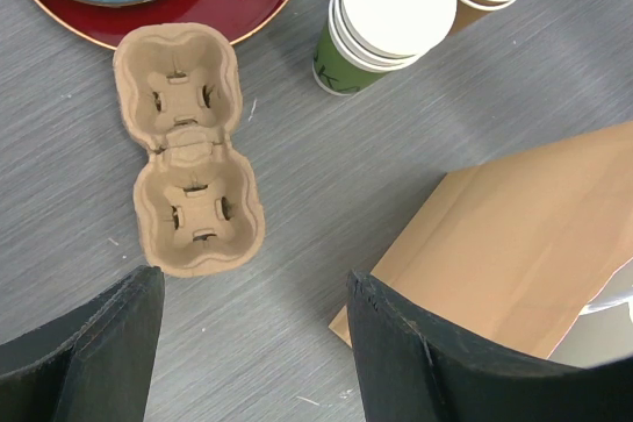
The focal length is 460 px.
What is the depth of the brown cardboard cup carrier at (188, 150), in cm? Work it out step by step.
Physical span ≈ 21.3 cm
Edges: (168, 25), (209, 274)
Span in the image = √((209 − 168)² + (274 − 25)²) = 252 px
Depth = focal length × physical span / span in the image = 460 × 21.3 / 252 = 38.9 cm
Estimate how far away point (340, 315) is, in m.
0.453
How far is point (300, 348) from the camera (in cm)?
45.0
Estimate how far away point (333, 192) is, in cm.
46.5
